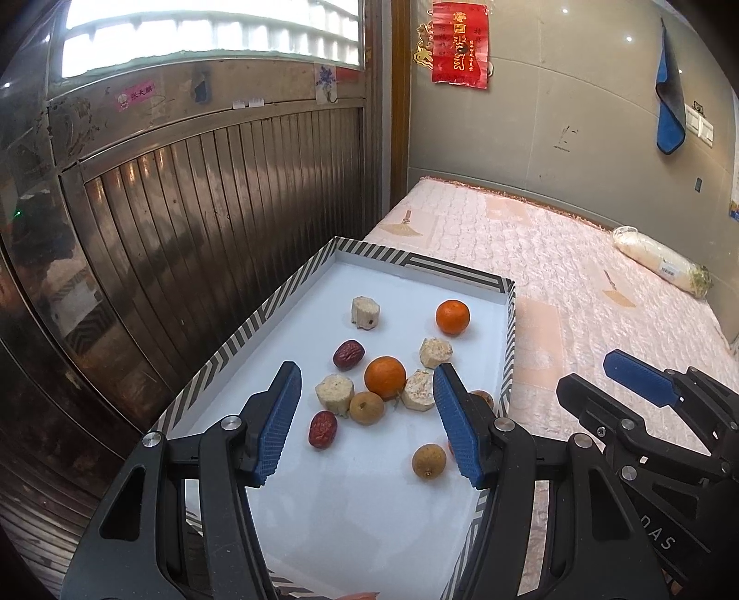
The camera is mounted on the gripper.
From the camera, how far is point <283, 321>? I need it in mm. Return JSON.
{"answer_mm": 284}

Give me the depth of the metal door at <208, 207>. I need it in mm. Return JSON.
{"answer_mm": 299}

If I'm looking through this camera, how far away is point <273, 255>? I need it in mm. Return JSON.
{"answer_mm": 454}

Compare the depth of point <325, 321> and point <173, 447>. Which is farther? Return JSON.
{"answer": "point <325, 321>"}

